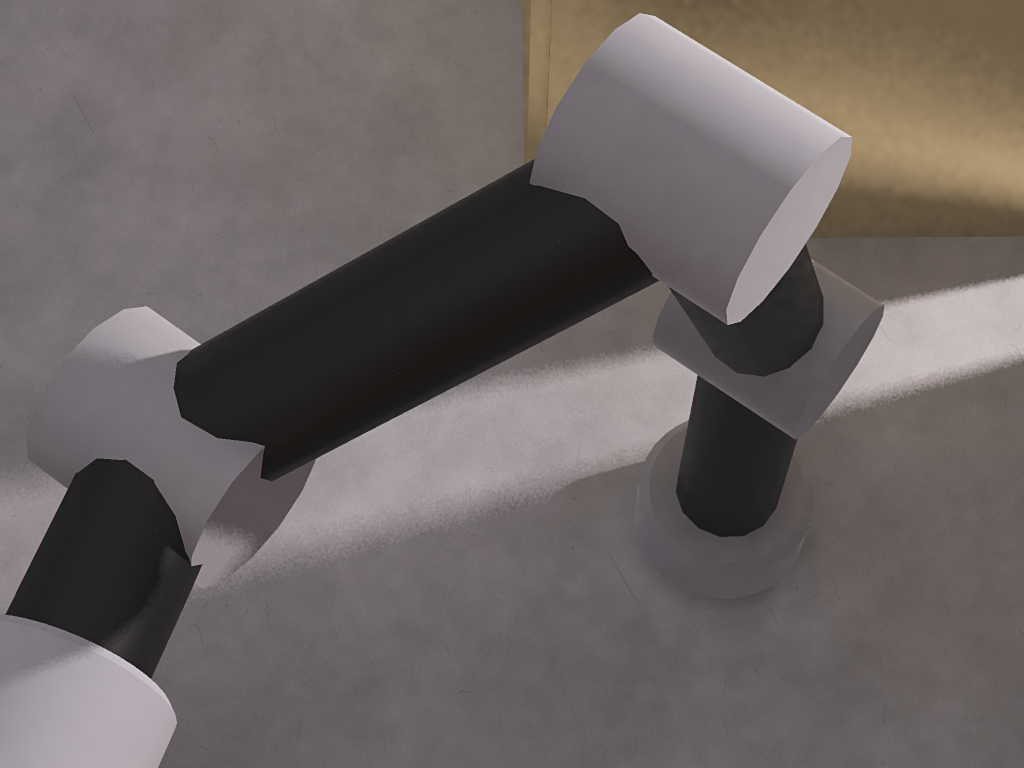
distance from the spot at 293,347 to the spot at 795,617 (m): 0.385
measured depth of the spot at 166,533 (m): 0.561
the spot at 304,639 ↔ the spot at 22,564 distance (m): 0.123
depth at the spot at 304,639 (m): 0.876
the spot at 639,481 observed depth (m): 0.873
camera range to the spot at 293,347 (m): 0.554
